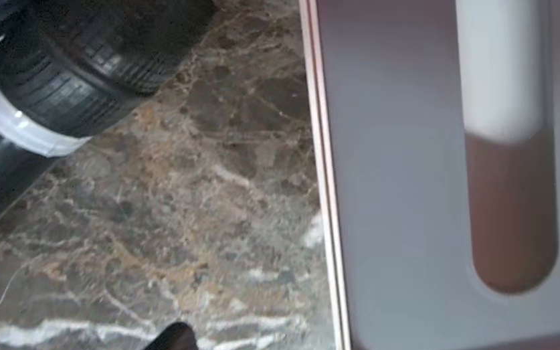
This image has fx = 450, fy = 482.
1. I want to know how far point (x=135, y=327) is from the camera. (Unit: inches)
Point (x=135, y=327) sits about 8.6 in away.
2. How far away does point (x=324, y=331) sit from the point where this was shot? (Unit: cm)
Close to 21.1 cm.
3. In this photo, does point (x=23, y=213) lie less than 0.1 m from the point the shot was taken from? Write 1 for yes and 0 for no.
0
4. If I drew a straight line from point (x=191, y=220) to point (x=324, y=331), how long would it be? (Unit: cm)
That's roughly 7.2 cm.
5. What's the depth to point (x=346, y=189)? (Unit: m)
It's 0.140 m away.
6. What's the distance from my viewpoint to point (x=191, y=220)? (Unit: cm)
20.5 cm, roughly.
